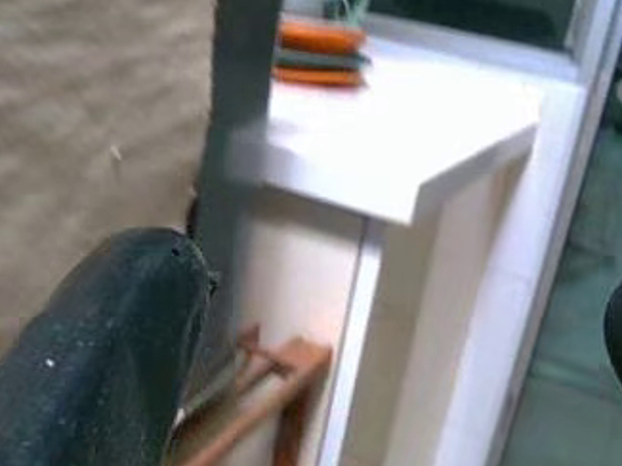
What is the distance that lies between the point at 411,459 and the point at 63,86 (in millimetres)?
752

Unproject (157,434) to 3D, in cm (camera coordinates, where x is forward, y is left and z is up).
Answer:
(8.5, 1.7, -2.2)

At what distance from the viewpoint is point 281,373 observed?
23.56 inches

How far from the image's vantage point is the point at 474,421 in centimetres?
105.1

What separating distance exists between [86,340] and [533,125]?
36.94 inches

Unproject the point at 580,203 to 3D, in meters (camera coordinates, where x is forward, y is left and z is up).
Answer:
(1.102, -0.398, 0.043)

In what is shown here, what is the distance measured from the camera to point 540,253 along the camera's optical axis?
3.265ft

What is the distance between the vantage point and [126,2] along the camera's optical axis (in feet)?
1.035

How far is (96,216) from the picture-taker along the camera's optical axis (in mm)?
333

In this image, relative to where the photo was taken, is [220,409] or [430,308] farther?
[430,308]

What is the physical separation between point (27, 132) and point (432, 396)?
2.439 feet

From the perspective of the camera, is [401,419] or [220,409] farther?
[401,419]

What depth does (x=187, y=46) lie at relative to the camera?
1.183 ft

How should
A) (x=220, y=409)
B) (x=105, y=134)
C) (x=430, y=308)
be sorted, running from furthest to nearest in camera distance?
(x=430, y=308) > (x=220, y=409) > (x=105, y=134)

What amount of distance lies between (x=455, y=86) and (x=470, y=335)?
33.6cm

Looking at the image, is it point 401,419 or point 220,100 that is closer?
point 220,100

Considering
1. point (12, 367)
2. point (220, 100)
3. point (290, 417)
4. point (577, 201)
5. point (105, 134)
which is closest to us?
point (12, 367)

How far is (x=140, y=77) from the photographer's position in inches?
13.15

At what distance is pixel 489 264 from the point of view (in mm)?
1011

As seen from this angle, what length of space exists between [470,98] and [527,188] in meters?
0.140

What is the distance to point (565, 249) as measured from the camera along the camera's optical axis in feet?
3.475

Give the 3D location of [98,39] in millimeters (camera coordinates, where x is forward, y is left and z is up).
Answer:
(306, 85, 77)

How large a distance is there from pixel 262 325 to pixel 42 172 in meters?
0.368
